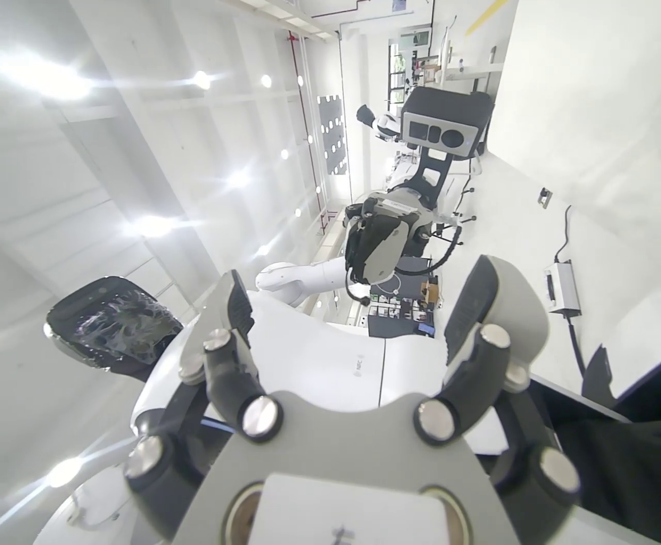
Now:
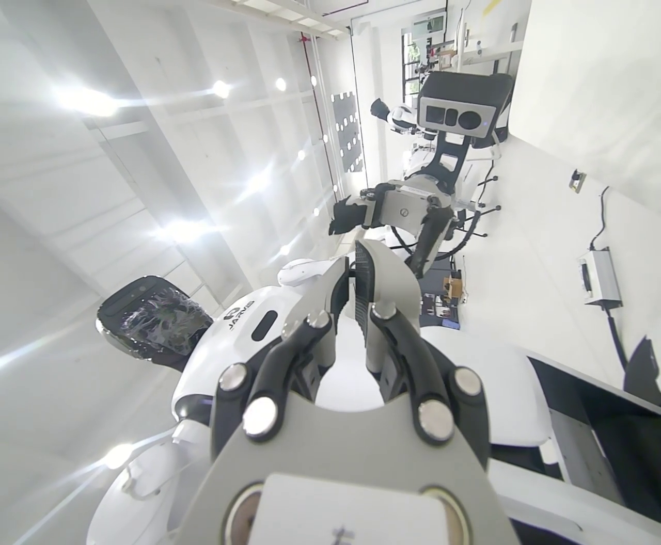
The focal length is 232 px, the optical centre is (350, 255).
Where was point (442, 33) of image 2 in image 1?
[427, 48]
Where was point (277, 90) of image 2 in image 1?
[262, 87]
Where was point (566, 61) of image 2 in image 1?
[543, 88]
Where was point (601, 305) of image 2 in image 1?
[563, 314]
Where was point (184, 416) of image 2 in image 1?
[144, 432]
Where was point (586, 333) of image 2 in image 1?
[549, 339]
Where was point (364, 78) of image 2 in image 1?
[351, 83]
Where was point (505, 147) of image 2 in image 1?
[482, 161]
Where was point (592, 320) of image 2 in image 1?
[555, 327]
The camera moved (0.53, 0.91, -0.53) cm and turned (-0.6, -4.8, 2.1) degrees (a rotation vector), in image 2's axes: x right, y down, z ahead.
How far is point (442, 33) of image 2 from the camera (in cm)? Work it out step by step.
Same point in image 1: (427, 48)
Lens distortion: small
Without the rotation = (427, 48) rotated by (0.6, 4.8, -2.1) degrees = (442, 34)
Shift in y = 34 - 33 = 1 px, too small to triangulate
Depth ~ 494.7 cm
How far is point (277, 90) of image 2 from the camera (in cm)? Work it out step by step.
Same point in image 1: (262, 87)
Lens distortion: small
Without the rotation = (262, 87) rotated by (0.6, 4.8, -2.1) degrees = (277, 91)
Shift in y = 91 - 90 = 1 px, too small to triangulate
Depth ~ 497.7 cm
